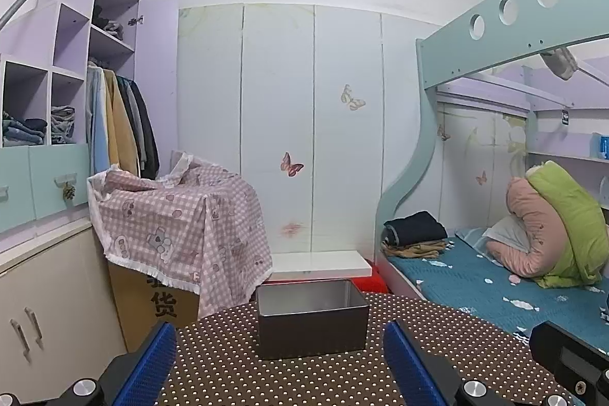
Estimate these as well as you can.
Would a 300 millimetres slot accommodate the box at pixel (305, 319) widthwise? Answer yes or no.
yes
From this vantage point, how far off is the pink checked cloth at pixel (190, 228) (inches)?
39.3 inches
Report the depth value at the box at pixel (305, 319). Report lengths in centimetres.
38.7 centimetres
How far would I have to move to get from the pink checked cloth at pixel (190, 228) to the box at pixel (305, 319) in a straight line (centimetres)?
70.4 centimetres
